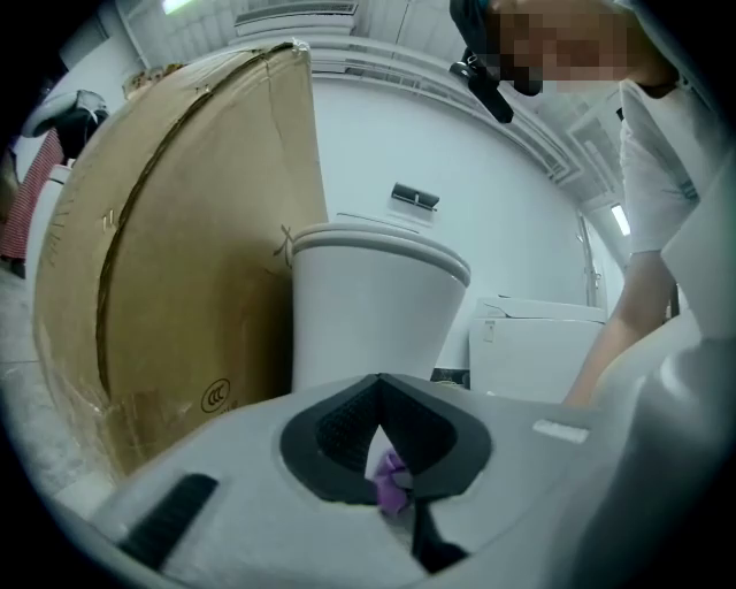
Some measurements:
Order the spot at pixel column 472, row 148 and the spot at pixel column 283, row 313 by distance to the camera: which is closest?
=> The spot at pixel column 283, row 313 is closest.
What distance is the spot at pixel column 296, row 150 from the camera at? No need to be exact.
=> The camera is 24 centimetres from the spot at pixel column 296, row 150.
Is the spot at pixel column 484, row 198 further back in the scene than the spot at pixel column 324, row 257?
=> yes
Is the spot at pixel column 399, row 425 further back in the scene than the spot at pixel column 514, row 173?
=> no
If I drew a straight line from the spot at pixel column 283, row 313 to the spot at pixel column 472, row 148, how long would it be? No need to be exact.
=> The distance is about 203 centimetres.
